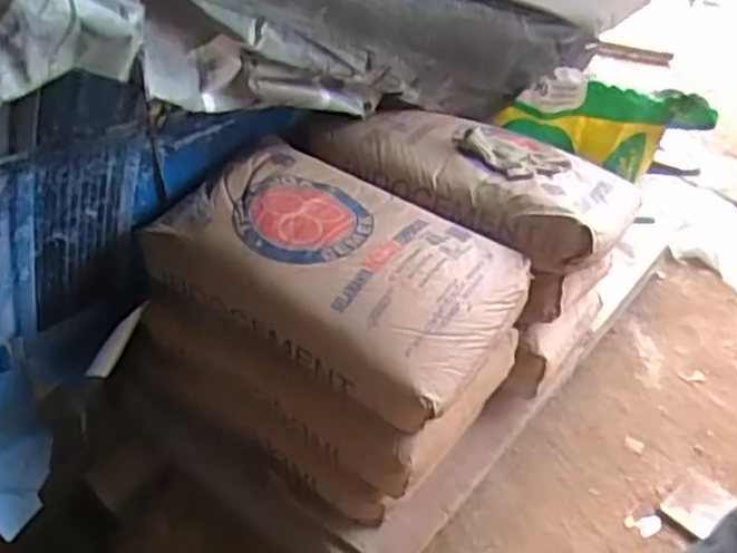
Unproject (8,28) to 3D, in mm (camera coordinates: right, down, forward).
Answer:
(-336, -231, 742)

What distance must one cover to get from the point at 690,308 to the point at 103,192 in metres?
1.660

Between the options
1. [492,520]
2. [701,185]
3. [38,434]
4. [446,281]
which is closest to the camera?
[446,281]

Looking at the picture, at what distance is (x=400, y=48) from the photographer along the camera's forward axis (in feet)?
4.702

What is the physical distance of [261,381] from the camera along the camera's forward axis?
130.9cm

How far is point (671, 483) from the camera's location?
1.739 metres

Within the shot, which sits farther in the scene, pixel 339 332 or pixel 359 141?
pixel 359 141

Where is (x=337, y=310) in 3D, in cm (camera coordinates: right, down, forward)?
(-4.7, 5.1, 121.5)

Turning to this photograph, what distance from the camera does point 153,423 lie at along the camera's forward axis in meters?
1.479

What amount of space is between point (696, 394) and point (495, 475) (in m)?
0.663

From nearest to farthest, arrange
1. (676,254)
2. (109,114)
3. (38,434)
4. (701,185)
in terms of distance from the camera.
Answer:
1. (109,114)
2. (38,434)
3. (676,254)
4. (701,185)

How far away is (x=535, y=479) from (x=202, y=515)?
682 millimetres

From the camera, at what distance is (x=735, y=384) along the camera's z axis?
6.804 ft

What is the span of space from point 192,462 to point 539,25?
1194mm

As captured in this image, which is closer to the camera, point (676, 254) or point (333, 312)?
point (333, 312)

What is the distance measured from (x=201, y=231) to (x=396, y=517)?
0.580 m

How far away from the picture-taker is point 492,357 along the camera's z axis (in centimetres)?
130.6

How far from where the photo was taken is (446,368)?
3.992 ft

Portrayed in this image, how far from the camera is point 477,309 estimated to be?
4.224 ft

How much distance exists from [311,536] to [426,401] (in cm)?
41.1

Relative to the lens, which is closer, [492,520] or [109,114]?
[109,114]

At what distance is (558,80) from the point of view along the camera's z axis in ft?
5.706

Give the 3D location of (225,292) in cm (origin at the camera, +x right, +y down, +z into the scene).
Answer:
(-23.2, 2.6, 130.2)
